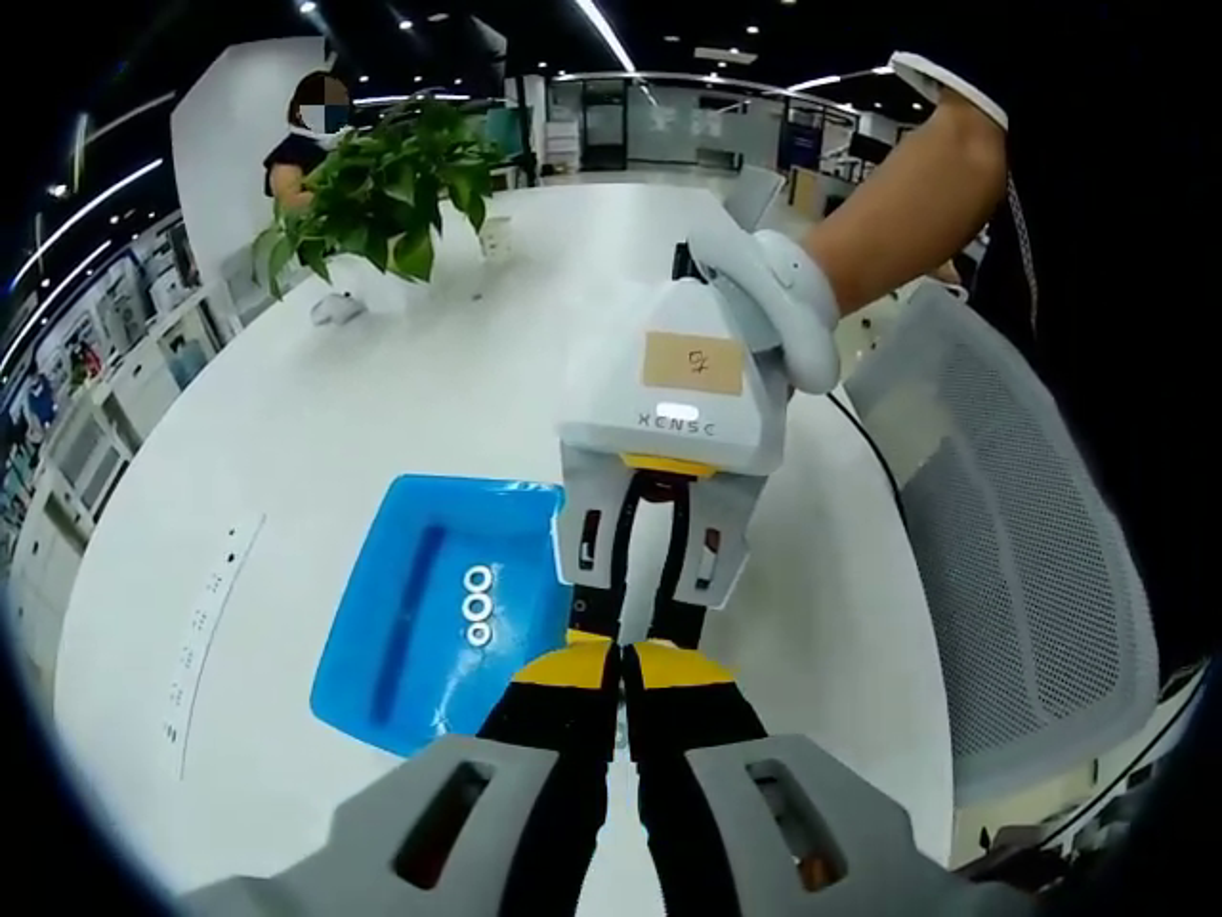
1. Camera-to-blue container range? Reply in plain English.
Roughly 234 mm.
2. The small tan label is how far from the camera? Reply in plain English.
It's about 99 mm away.
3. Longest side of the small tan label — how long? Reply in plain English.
I make the small tan label about 24 mm.
